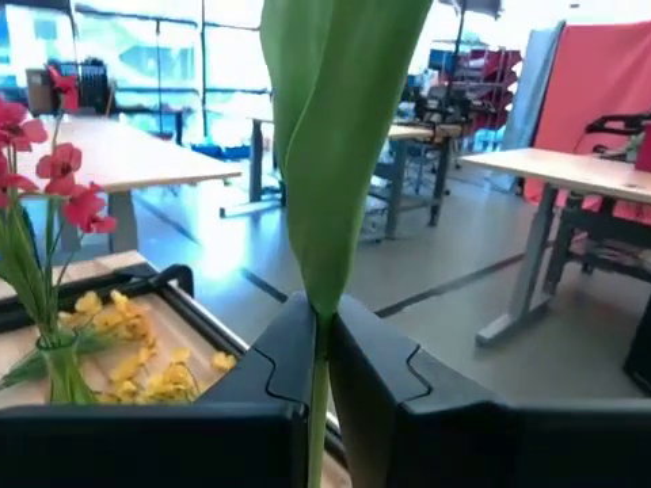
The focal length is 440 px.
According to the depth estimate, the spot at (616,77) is 4.1 metres from the camera.
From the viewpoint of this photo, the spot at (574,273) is 3.1 metres away.
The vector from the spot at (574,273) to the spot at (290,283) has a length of 1.9 metres.
